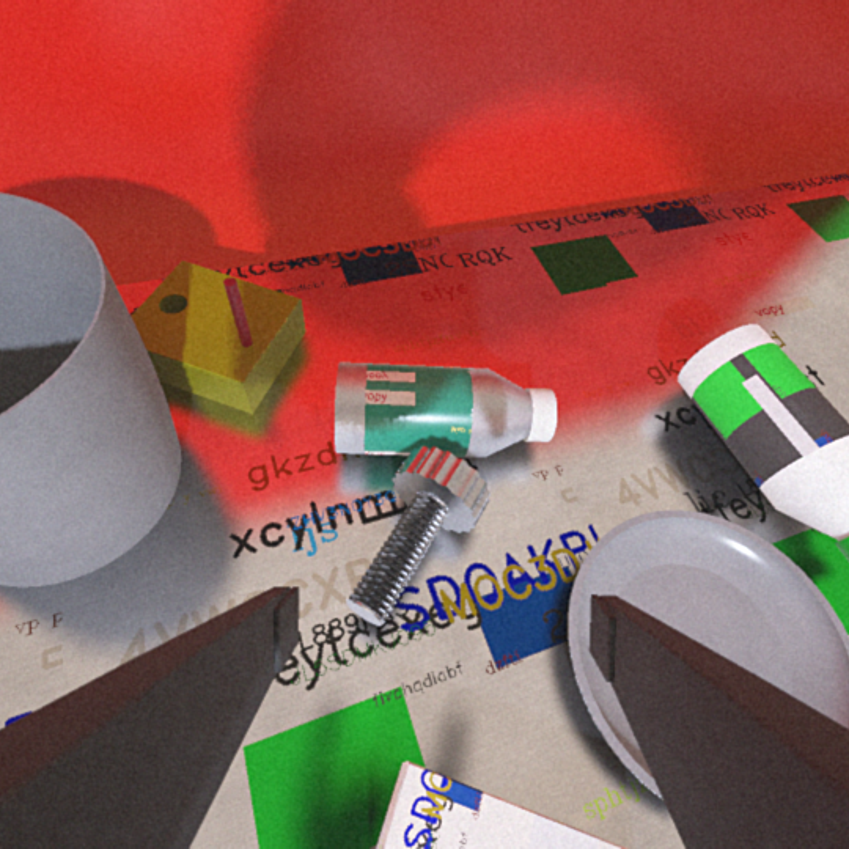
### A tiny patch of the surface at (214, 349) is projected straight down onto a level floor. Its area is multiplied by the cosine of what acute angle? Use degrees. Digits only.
0

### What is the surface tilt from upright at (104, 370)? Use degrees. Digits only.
0

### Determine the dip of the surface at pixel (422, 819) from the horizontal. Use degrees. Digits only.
0

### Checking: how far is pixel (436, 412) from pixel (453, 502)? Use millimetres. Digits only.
47

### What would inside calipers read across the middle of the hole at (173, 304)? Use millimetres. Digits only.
16

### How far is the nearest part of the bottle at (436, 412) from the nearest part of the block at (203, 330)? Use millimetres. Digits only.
43

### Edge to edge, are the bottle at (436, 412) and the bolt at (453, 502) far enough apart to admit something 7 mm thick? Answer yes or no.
no

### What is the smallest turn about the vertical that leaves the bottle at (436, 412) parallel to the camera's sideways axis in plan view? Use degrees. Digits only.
1

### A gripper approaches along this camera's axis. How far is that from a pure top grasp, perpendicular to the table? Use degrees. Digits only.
33

